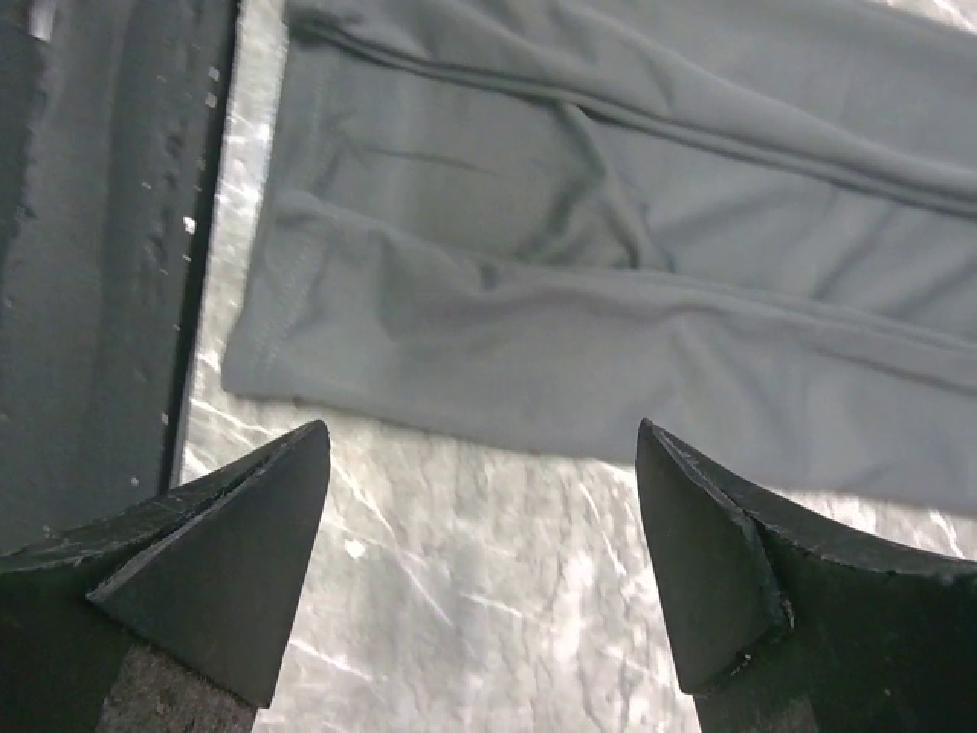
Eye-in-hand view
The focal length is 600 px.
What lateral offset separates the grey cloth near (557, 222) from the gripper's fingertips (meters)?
0.030 meters right or so.
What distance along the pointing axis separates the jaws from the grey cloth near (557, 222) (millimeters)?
About 139 millimeters.
